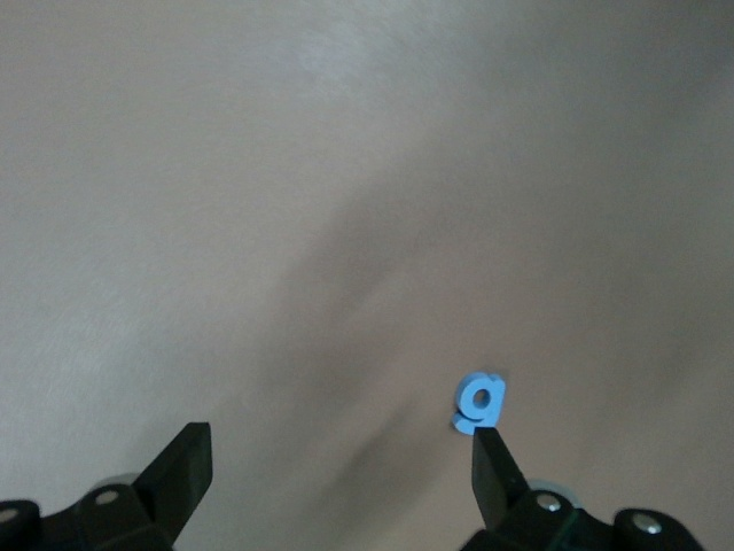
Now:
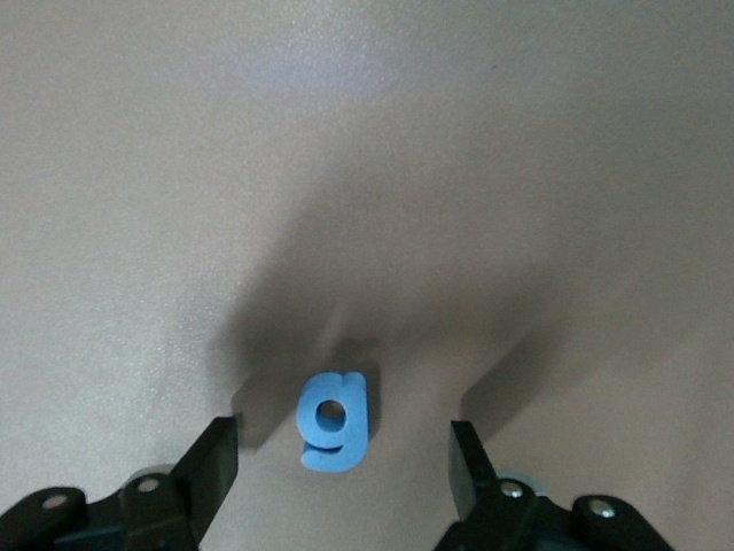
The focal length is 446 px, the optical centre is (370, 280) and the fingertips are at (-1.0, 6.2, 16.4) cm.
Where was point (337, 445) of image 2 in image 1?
[481, 418]
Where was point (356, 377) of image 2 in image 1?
[496, 377]
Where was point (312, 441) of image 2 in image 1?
[466, 413]
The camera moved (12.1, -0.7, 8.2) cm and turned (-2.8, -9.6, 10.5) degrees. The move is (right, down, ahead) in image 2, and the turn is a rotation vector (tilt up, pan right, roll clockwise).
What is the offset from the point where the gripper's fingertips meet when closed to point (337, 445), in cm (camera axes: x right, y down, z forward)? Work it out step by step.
Same point in image 1: (481, 418)
Lens distortion: small
Without the rotation = (481, 418) rotated by (2.8, 9.6, -10.5) degrees = (585, 372)
Parallax in x = 585 − 337 = 248 px
Pixels from centre = 585 − 370 = 215 px
Depth = (focal length × move right − pixels from centre × move ahead) / parallax = (446 × 12.1 − 215 × 8.2) / 248 = (5396.6 − 1763) / 248 = 3633.6 / 248 = 14.7 cm
Right of the camera = (x − centre x) × depth / focal length = (337 − 370) × 14.7 / 446 = -1.1 cm
Down from the camera = (y − centre y) × depth / focal length = (445 − 280) × 14.7 / 446 = 5.4 cm
From the fingertips = (right, down, depth) − fingertips = (-1.1, 5.4, 14.7) − (-1.0, 6.2, 16.4) = (-0.1, -0.8, -1.7) cm
If I closed now, would that point be between the fingertips? yes
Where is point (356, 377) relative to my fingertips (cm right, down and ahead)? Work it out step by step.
Same point in image 1: (496, 377)
Lens distortion: small
Without the rotation = (496, 377) rotated by (2.8, 9.6, -10.5) degrees = (595, 327)
Parallax in x = 595 − 356 = 239 px
Pixels from centre = 595 − 370 = 225 px
Depth = (focal length × move right − pixels from centre × move ahead) / parallax = (446 × 12.1 − 225 × 8.2) / 239 = (5396.6 − 1845) / 239 = 3551.6 / 239 = 14.9 cm
Right of the camera = (x − centre x) × depth / focal length = (356 − 370) × 14.9 / 446 = -0.5 cm
Down from the camera = (y − centre y) × depth / focal length = (377 − 280) × 14.9 / 446 = 3.2 cm
From the fingertips = (right, down, depth) − fingertips = (-0.5, 3.2, 14.9) − (-1.0, 6.2, 16.4) = (0.5, -3.0, -1.5) cm
If I closed now, would that point be between the fingertips? no
